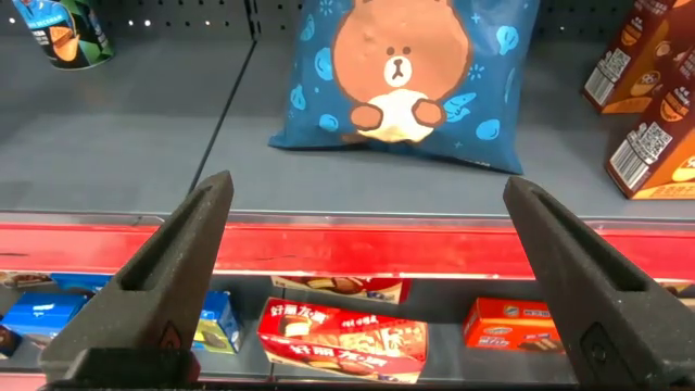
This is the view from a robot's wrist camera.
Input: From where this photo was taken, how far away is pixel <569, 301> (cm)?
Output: 8.8 cm
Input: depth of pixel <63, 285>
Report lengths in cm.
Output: 56.7 cm
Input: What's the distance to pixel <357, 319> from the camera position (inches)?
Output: 21.2 in
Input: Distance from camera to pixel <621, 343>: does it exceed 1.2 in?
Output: Yep
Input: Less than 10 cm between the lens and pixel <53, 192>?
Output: Nope
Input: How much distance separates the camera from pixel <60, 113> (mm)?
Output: 354 mm
